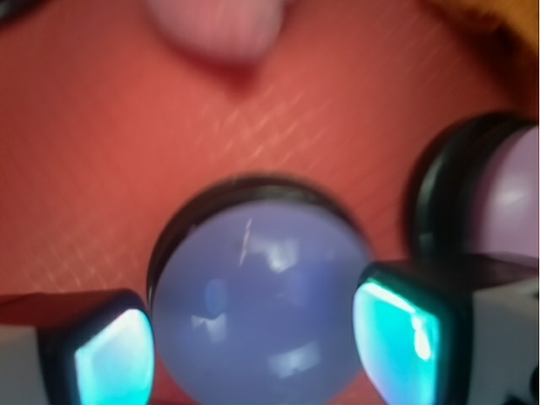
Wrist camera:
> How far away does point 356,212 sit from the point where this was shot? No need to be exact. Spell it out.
four inches
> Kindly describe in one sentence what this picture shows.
A blue-violet, button-like disc with a dark rim lies between two gripper fingers with glowing cyan pads on a red surface, with a similar pinkish-purple item at the right and blurred pink and orange-yellow items near the top.
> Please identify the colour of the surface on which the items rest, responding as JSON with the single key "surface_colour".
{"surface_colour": "red"}
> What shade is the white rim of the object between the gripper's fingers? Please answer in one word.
Black
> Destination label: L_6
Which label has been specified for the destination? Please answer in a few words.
L_6
